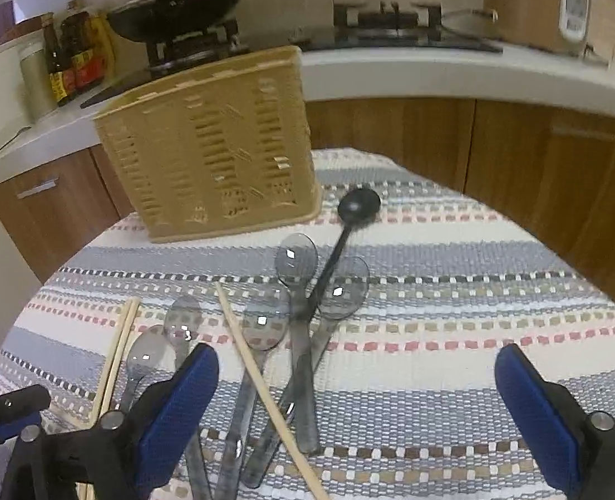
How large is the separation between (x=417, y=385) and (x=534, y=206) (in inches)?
19.17

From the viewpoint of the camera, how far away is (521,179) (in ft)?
1.553

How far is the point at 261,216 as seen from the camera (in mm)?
312

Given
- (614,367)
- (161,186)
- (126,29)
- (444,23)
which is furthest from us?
(444,23)

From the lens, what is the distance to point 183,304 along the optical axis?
0.269m

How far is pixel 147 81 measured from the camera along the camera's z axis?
1.614 feet

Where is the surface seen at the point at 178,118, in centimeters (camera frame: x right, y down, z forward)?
(-10.4, -10.2, 24.4)

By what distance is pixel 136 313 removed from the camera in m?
0.271

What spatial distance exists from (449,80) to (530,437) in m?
0.419

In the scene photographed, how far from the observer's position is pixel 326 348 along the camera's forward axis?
0.712 feet

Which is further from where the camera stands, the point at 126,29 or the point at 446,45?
the point at 126,29

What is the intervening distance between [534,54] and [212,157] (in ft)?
1.879

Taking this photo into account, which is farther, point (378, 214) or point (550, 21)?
point (550, 21)

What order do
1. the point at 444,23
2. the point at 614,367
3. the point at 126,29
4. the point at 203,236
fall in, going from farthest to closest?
the point at 444,23
the point at 126,29
the point at 203,236
the point at 614,367

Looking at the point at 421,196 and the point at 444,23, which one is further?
the point at 444,23

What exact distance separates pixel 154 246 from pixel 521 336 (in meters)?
0.340

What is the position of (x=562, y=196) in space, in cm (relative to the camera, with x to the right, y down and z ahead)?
(44.9, -9.9, 48.3)

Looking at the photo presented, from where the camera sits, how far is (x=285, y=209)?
1.012 feet

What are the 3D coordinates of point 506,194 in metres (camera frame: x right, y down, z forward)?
(0.329, -0.095, 0.497)

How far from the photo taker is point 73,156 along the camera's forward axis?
47.5cm

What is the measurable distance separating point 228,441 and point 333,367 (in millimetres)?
81

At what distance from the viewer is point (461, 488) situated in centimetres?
13.4

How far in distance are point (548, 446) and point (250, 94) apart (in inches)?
10.25
